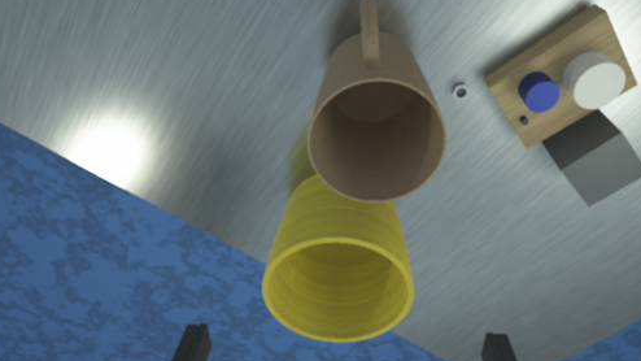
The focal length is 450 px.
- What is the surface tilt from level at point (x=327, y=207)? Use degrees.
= 87
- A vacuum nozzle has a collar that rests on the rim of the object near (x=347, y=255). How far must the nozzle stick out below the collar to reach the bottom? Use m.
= 0.10
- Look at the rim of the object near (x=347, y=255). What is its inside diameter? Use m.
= 0.12
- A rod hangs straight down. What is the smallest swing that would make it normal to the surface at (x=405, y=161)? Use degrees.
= 88
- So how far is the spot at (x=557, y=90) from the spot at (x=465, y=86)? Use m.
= 0.07
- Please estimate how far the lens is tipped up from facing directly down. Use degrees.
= 33
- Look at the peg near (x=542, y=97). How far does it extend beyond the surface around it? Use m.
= 0.02
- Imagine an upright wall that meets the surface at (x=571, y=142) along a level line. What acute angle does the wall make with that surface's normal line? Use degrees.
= 90
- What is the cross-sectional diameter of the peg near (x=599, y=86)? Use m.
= 0.03
